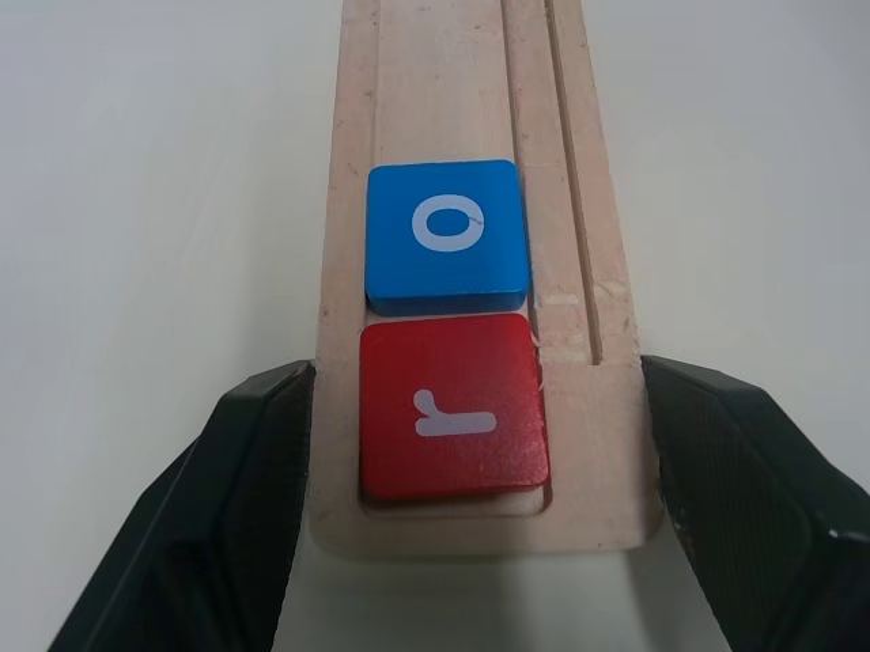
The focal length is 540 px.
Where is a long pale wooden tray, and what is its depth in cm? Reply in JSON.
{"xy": [449, 80], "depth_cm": 12.7}
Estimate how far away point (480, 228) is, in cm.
10.5
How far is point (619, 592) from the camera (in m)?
0.089
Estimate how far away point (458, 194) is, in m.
0.109
